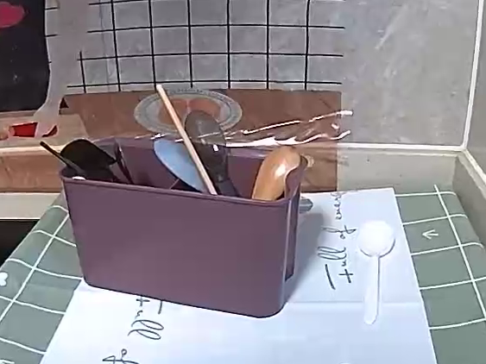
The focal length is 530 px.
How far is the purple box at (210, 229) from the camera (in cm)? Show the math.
Physical size ≈ 18.7 cm
Endpoints: (66, 204), (295, 244)
Size in the image = sqrt((295 - 66)^2 + (244 - 204)^2) = 232 px
Distance from the camera = focal length * physical size / size in the image = 530 * 18.7 / 232 = 42.7 cm
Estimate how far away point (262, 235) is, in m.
0.383
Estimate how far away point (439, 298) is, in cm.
42.3
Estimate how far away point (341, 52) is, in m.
0.527
